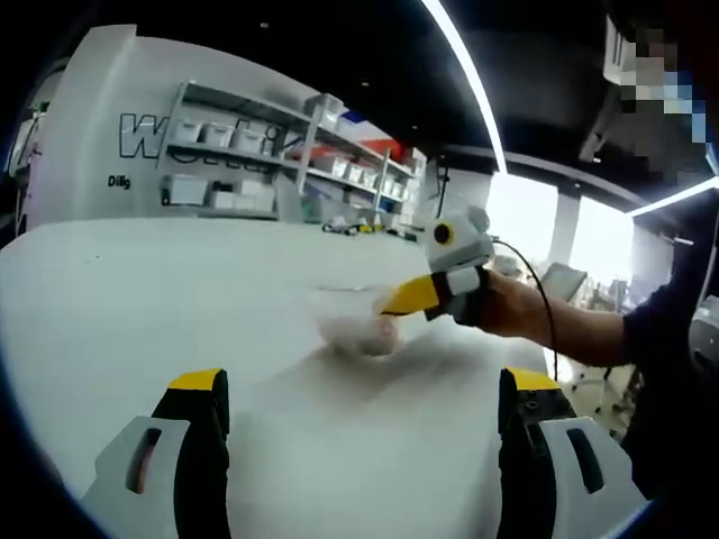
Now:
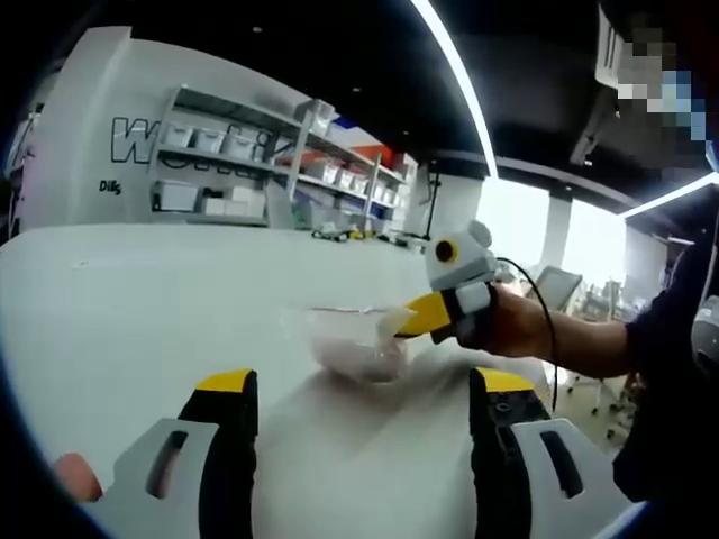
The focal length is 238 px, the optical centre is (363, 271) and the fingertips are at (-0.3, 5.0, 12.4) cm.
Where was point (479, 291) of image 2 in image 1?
[469, 273]
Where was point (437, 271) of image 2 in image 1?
[435, 253]
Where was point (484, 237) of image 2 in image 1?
[482, 223]
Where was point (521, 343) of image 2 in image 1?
[515, 324]
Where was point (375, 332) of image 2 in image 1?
[371, 311]
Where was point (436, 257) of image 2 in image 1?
[434, 240]
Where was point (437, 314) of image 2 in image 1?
[427, 295]
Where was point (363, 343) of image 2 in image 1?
[361, 320]
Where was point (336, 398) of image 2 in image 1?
[335, 371]
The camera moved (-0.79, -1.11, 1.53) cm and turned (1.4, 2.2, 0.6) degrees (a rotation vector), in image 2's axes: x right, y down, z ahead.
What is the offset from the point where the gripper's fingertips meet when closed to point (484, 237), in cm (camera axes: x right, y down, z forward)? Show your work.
In image 1: (482, 223)
Lens distortion: small
With the camera's turn undone = (482, 223) rotated by (-1.4, -2.2, -0.6) degrees = (470, 229)
Disparity in x = 470 - 484 = -14 px
Pixels from centre = 470 - 363 = 107 px
Depth = (focal length · move right - pixels from centre · move ahead) / disparity = (238 · (-0.79) - 107 · 1.53) / (-14) = (-188.02 - 163.71) / (-14) = -351.73 / (-14) = 25.1 cm
Right of the camera ≈ 14.2 cm
Down from the camera ≈ -4.0 cm
Offset = (right, down, depth) - fingertips = (14.2, -4.0, 25.1) - (-0.3, 5.0, 12.4) = (14.5, -9.0, 12.7) cm
If I closed now, would that point be between the fingertips? no
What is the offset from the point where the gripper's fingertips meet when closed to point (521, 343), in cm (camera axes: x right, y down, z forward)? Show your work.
In image 1: (515, 324)
Lens distortion: too large to triangulate
Depth by eye ≈ 22.2 cm
Right of the camera ≈ 18.3 cm
Down from the camera ≈ 8.3 cm
Offset = (right, down, depth) - fingertips = (18.3, 8.3, 22.2) - (-0.3, 5.0, 12.4) = (18.6, 3.3, 9.8) cm
If I closed now, would that point be between the fingertips? no
